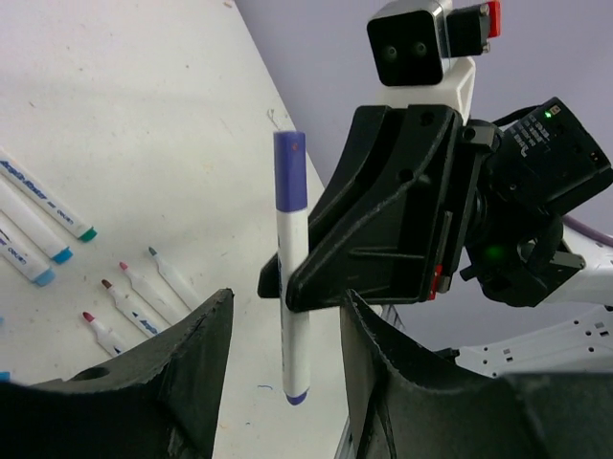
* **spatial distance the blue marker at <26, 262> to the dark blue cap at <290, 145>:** 7.7 inches
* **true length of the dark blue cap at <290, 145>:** 1.2 inches
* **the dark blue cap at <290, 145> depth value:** 5.3 inches
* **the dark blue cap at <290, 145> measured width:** 0.5 inches
